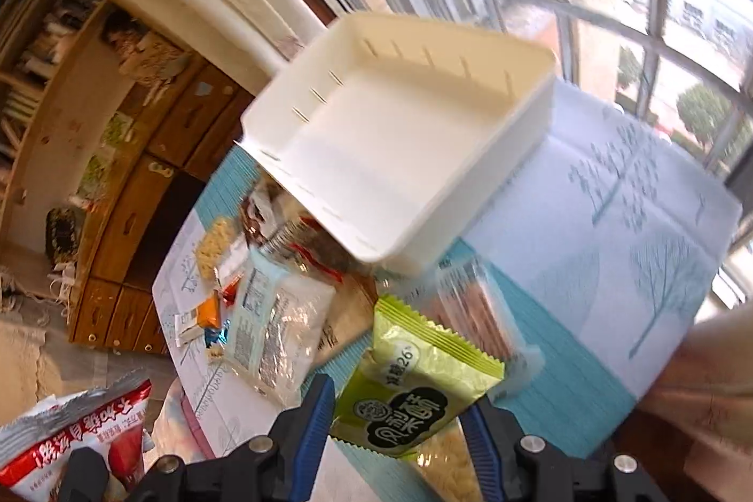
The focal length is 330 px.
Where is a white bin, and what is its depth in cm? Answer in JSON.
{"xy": [398, 122], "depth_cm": 34.7}
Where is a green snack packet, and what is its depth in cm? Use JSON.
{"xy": [419, 373], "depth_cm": 9.2}
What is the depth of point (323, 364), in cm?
32.5
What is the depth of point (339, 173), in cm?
36.6
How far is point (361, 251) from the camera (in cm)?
23.2
